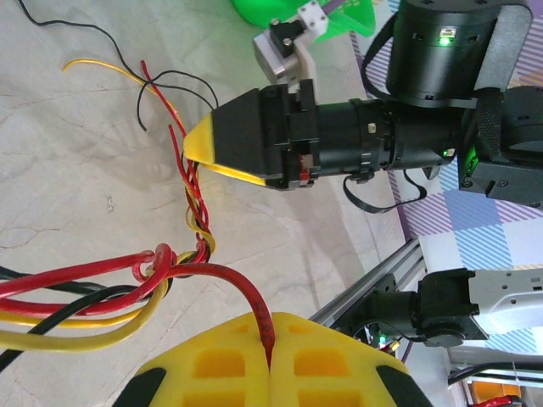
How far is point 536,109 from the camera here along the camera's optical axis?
206mm

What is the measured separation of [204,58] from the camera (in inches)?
13.60

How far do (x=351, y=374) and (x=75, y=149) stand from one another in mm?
234

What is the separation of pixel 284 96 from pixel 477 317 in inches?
13.50

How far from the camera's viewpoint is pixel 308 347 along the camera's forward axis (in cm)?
7.1

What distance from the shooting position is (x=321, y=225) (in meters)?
0.450

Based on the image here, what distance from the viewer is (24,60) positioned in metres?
0.216

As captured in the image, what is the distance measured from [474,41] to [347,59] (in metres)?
0.516

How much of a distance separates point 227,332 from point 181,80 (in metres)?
0.289

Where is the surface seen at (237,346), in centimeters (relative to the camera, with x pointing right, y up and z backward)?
(-0.6, -3.1, -7.2)

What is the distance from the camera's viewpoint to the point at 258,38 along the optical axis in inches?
10.03

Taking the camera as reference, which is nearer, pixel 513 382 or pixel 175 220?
pixel 175 220

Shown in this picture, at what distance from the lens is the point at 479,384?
2.485 feet

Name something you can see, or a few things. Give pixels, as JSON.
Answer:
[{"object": "cables", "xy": [194, 221]}]

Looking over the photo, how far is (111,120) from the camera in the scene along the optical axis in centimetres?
25.3

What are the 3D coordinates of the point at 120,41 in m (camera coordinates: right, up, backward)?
(-0.121, 0.136, -0.274)

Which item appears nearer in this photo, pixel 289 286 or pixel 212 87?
pixel 212 87

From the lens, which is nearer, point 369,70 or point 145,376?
point 145,376
